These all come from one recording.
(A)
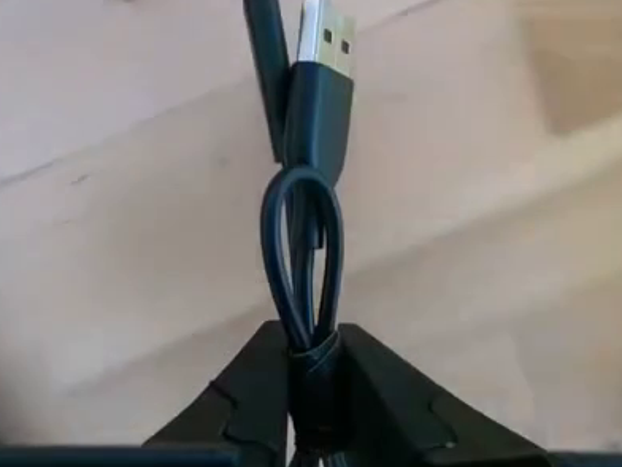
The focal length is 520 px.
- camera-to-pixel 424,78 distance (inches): 5.8
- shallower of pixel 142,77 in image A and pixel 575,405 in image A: pixel 142,77 in image A
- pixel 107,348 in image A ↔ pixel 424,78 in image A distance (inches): 4.9
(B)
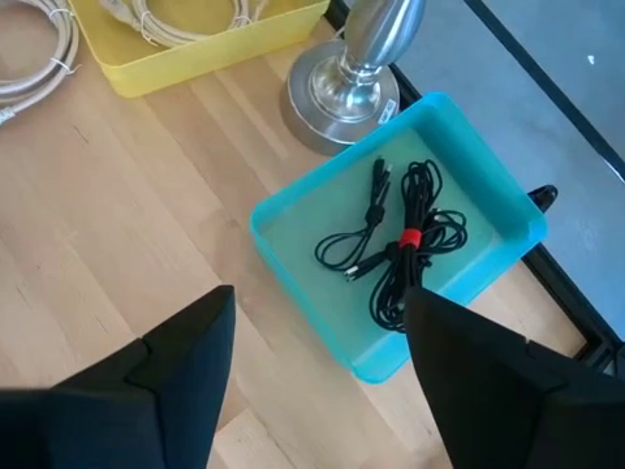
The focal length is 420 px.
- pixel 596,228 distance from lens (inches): 63.7
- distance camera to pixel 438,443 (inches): 16.8
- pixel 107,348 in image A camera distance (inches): 6.1
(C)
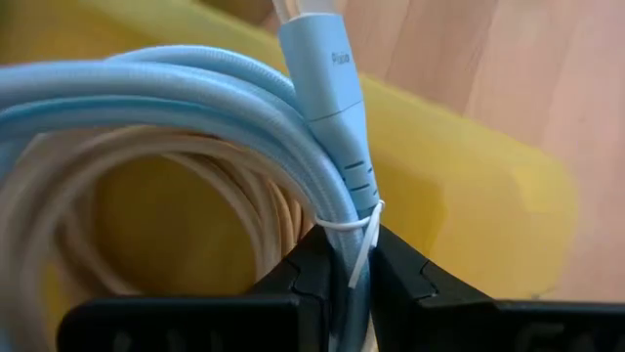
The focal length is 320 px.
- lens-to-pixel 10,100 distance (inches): 2.7
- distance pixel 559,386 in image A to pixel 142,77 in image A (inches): 6.2
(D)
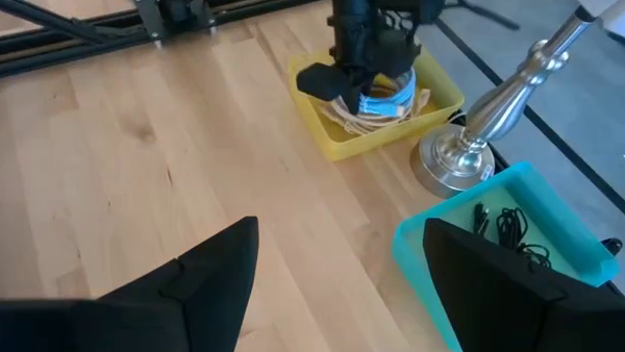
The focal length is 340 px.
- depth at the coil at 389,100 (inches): 20.3
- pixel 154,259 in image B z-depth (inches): 15.8
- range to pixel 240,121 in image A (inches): 5.7
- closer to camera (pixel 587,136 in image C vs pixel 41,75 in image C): pixel 41,75 in image C
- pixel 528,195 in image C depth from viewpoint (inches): 7.0
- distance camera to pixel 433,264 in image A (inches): 6.2
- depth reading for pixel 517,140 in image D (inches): 68.0
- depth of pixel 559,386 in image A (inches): 6.6
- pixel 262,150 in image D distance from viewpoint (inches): 21.5
